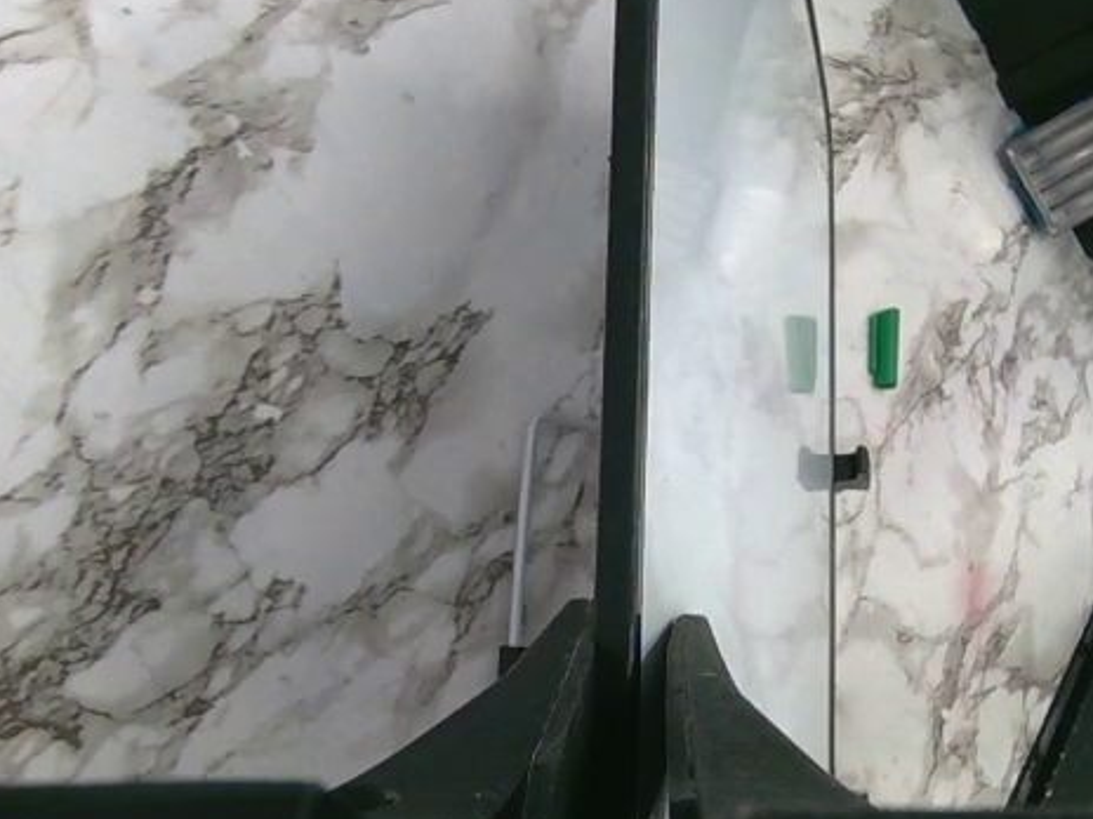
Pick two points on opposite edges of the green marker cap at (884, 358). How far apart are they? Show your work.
True size ≈ 4.2 cm
Endpoints: (884, 309), (884, 389)
Size in the image = 389 - 309 = 80 px
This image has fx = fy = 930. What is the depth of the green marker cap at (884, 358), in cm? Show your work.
Distance = focal length × true size / size in the image = 930 × 4.2 / 80 = 48.8 cm
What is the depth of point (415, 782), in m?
0.079
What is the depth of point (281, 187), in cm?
30.2
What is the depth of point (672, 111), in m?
0.149
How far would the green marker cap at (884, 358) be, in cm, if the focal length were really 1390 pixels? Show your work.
Distance = focal length × true size / size in the image = 1390 × 4.2 / 80 = 73.0 cm
